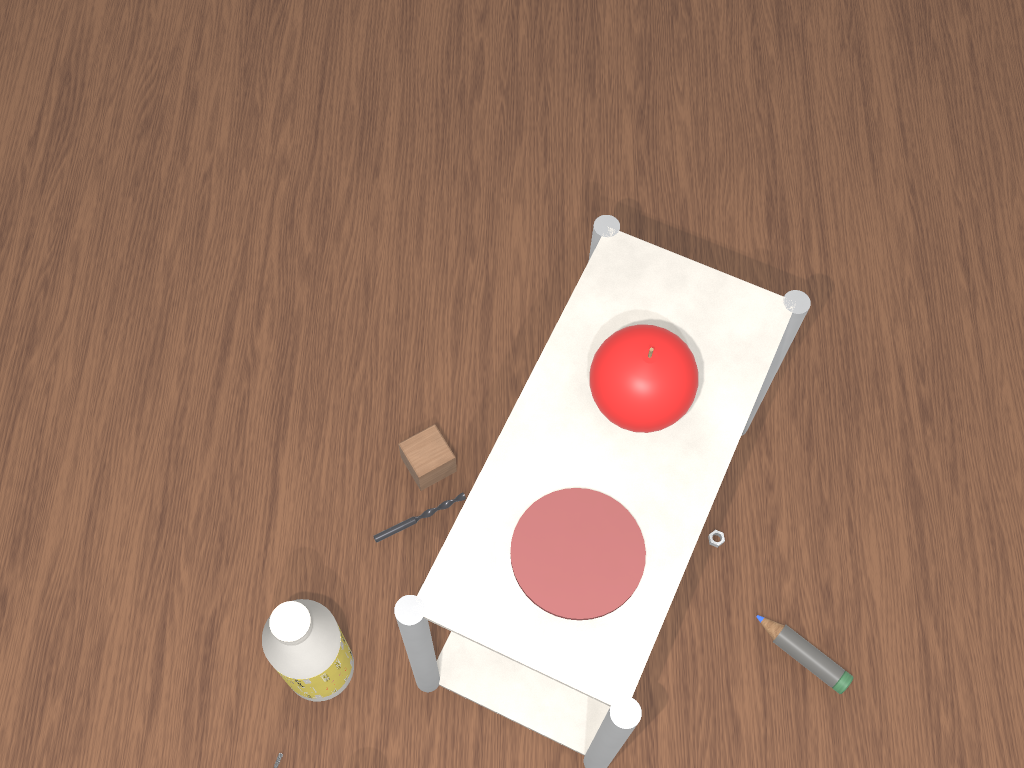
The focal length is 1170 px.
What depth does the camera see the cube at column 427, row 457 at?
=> 104.2cm
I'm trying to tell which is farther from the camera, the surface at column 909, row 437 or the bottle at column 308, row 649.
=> The surface at column 909, row 437
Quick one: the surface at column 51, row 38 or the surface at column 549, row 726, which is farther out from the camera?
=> The surface at column 51, row 38
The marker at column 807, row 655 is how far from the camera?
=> 99.2cm
